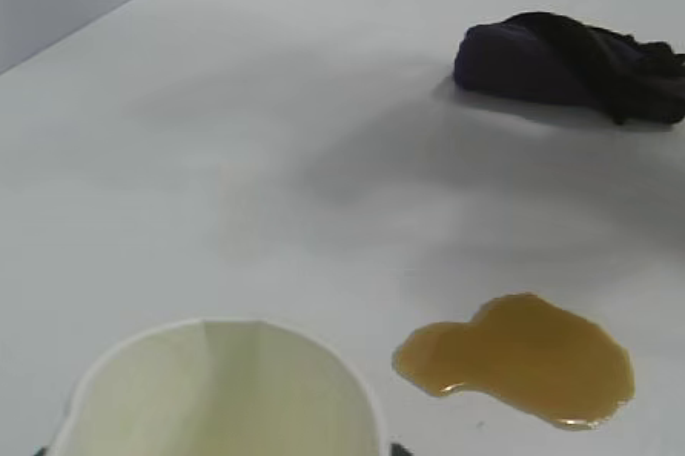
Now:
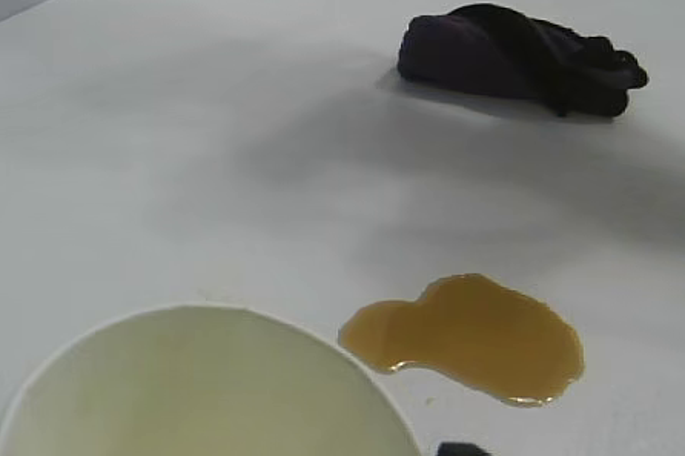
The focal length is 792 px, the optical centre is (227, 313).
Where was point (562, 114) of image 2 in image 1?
[621, 121]
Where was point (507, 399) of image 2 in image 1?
[557, 422]
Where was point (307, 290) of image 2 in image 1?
[362, 312]
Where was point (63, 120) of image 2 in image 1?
[127, 140]
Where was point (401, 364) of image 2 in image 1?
[452, 387]
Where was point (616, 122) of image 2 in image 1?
[676, 129]
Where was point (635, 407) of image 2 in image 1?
[684, 431]
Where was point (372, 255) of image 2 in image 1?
[425, 275]
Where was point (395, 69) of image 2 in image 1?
[451, 78]
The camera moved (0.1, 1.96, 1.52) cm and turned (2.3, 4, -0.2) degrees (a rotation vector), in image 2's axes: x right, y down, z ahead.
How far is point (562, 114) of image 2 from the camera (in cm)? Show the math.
Match in image 1: (621, 121)
Lens distortion: small
Without the rotation = (621, 121) rotated by (-2.3, -4, 0.2) degrees = (552, 161)
Parallax in y = 161 - 114 = 47 px
Pixels from centre = 161 - 313 = -152 px
Depth = (focal length · move down - pixels from centre · move ahead) / parallax = (792 · 1.96 - (-152) · 1.52) / 47 = (1552.32 - (-231.04)) / 47 = 1783.36 / 47 = 37.9 cm
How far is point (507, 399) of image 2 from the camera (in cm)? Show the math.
Match in image 1: (557, 422)
Lens distortion: small
Without the rotation = (557, 422) rotated by (-2.3, -4, 0.2) degrees = (495, 452)
Parallax in y = 452 - 399 = 53 px
Pixels from centre = 452 - 313 = 139 px
Depth = (focal length · move down - pixels from centre · move ahead) / parallax = (792 · 1.96 - 139 · 1.52) / 53 = (1552.32 - 211.28) / 53 = 1341.04 / 53 = 25.3 cm
